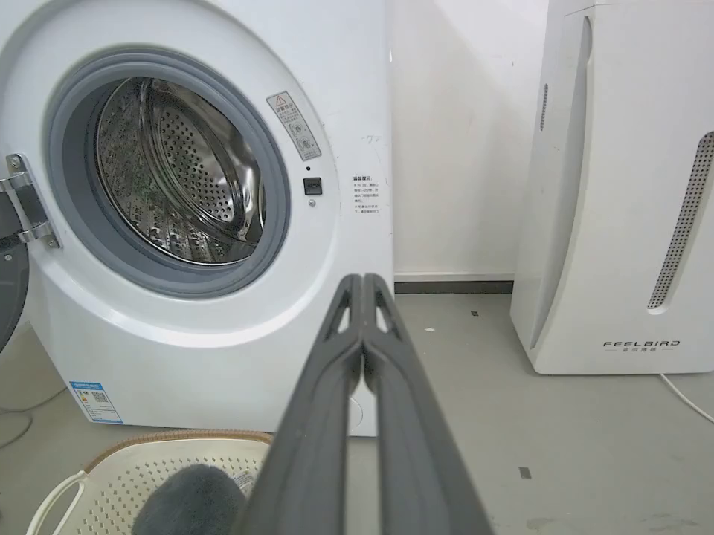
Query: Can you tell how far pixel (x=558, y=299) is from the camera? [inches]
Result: It's about 26.4 inches away.
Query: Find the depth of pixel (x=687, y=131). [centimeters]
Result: That's 49.6 centimeters.
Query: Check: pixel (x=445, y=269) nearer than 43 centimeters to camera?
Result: nope
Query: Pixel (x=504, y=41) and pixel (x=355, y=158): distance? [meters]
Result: It's about 0.587 meters.
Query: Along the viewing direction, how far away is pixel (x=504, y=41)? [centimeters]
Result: 76.2 centimeters from the camera.
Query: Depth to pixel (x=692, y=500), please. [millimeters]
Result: It's about 530 millimeters away.
